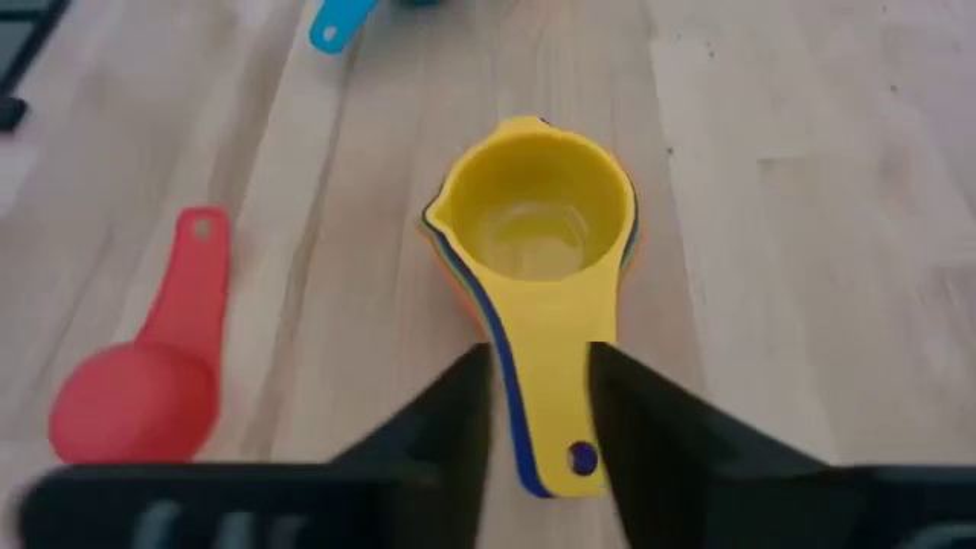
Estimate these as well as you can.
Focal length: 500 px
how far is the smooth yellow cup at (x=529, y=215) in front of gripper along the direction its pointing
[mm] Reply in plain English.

Still 119 mm.

